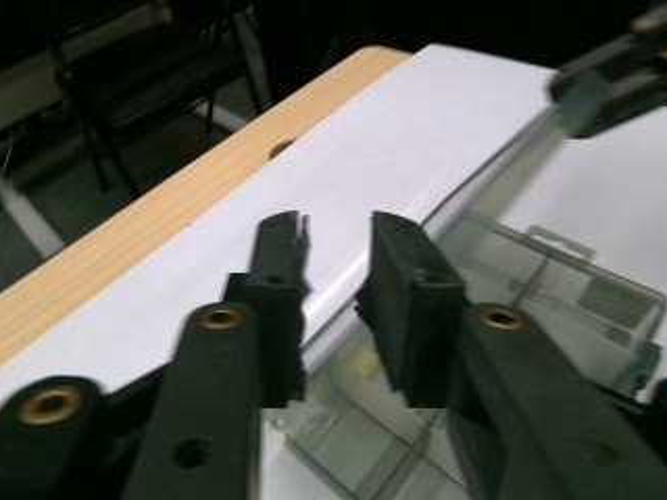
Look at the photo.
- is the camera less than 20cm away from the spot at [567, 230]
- No
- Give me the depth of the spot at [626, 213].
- 36.8cm
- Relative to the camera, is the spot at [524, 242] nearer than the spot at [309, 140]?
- Yes
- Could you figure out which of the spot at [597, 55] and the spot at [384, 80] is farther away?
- The spot at [384, 80]
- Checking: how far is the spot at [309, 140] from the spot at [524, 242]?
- 24.1cm
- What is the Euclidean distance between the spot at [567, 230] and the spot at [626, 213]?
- 5.1cm
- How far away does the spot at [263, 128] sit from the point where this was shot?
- 52.5cm
